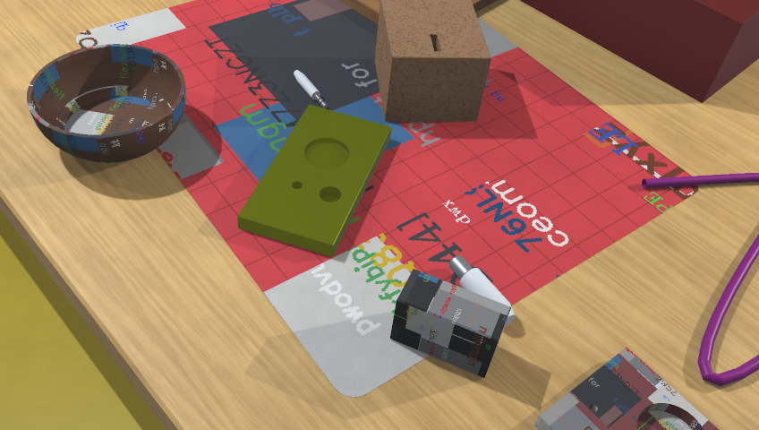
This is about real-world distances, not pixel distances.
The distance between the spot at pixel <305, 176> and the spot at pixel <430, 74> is 11.0 centimeters.
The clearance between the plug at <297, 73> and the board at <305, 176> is 0.9 centimeters.
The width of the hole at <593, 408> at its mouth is 0.4 centimeters.
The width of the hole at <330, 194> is 1.3 centimeters.
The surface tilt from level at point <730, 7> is 0°.
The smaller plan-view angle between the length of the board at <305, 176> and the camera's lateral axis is 72°.
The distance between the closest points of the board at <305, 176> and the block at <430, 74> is 1.6 centimeters.
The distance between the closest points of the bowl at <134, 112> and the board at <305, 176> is 6.3 centimeters.
